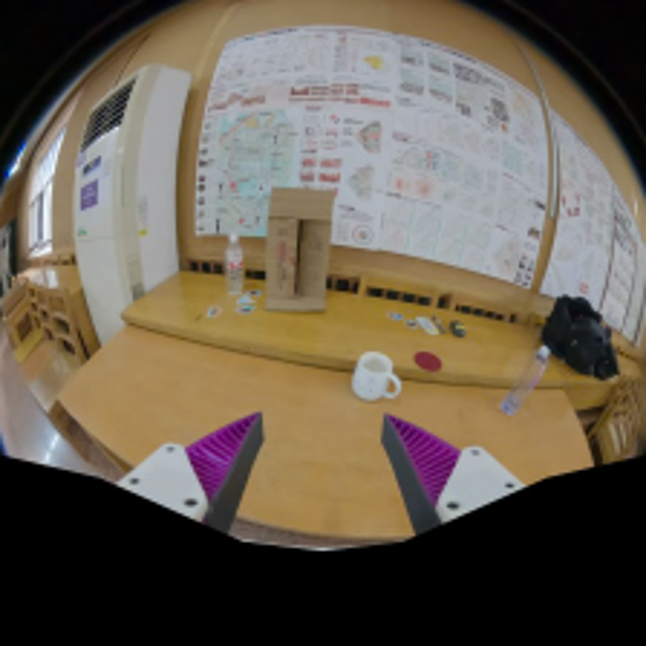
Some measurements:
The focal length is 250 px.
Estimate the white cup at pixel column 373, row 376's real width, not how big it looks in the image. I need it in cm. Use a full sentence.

For the white cup at pixel column 373, row 376, the width is 10.3 centimetres.

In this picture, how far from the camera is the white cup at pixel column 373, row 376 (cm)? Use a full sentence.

From the lens, the white cup at pixel column 373, row 376 is about 55.5 centimetres away.

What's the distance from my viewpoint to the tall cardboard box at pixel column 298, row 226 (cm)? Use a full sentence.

The tall cardboard box at pixel column 298, row 226 is at a depth of 84.0 centimetres.

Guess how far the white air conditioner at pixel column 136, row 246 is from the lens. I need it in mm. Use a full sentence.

In this image, the depth of the white air conditioner at pixel column 136, row 246 is roughly 748 millimetres.

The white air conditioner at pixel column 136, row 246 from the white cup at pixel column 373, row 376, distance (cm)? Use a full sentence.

Measured point to point, the white air conditioner at pixel column 136, row 246 and the white cup at pixel column 373, row 376 are 95.9 centimetres apart.

